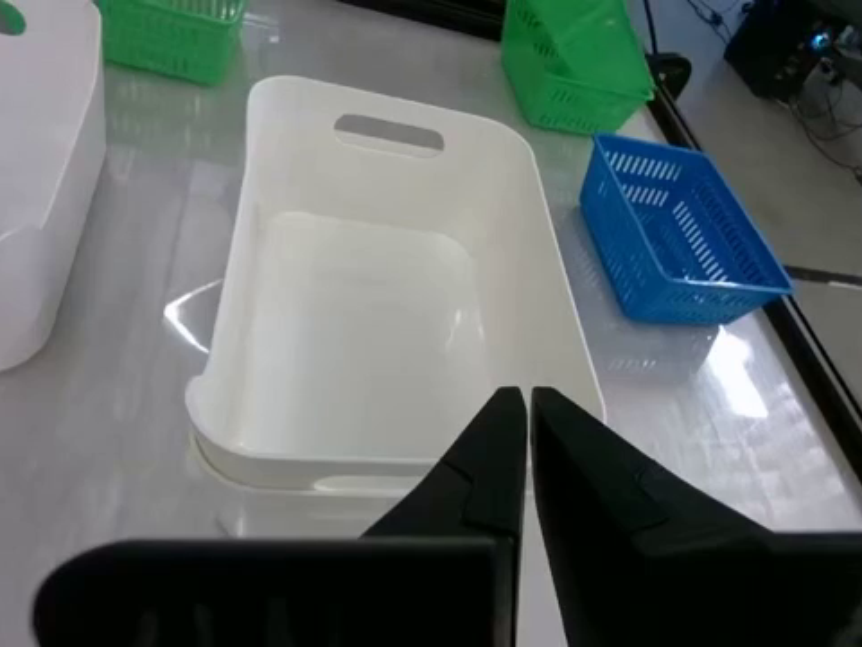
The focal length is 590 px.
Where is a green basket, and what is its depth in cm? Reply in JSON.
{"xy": [571, 56], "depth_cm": 51.8}
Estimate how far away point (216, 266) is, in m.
0.324
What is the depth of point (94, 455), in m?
0.243
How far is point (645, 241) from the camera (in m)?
0.392
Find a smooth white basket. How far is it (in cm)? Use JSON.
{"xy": [6, 88], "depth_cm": 32.4}
